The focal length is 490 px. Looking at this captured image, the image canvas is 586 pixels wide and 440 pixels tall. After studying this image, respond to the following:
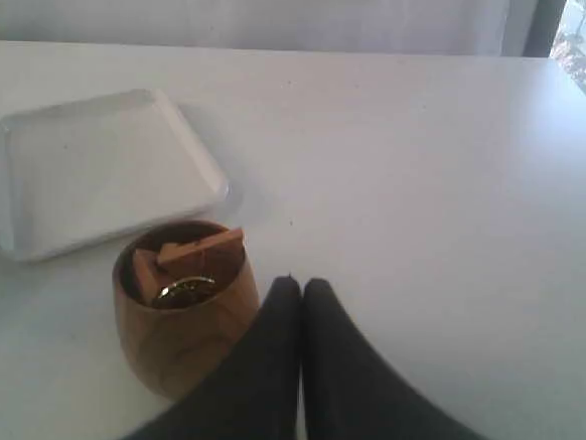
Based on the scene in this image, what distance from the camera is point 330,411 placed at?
0.067 metres

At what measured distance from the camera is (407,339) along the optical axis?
0.312 meters

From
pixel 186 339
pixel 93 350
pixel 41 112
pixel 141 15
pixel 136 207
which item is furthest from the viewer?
pixel 141 15

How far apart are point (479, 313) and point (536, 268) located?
2.67 inches

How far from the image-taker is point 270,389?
0.240 feet

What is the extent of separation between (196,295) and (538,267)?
0.820ft

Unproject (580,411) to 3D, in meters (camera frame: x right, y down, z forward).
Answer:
(0.154, 0.103, 0.274)

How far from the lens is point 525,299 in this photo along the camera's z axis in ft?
1.108

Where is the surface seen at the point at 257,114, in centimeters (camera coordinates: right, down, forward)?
(-4.1, -12.1, 56.4)

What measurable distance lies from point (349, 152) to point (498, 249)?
0.177 meters

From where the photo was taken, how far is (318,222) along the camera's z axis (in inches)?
16.00

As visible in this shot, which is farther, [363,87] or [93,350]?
[363,87]

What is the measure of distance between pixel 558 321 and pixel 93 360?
29.0 centimetres

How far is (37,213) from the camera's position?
0.416m

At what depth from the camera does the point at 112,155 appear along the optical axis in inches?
19.06

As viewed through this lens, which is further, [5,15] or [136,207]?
[5,15]

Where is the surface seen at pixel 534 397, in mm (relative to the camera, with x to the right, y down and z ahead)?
(133, 97, 281)

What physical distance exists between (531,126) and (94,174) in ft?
1.477

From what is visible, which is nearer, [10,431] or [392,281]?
[10,431]

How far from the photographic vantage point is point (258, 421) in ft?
0.210

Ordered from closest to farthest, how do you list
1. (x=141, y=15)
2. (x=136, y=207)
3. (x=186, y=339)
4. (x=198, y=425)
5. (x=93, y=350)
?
(x=198, y=425)
(x=186, y=339)
(x=93, y=350)
(x=136, y=207)
(x=141, y=15)

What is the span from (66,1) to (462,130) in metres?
0.591

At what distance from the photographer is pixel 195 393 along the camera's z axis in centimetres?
7.2
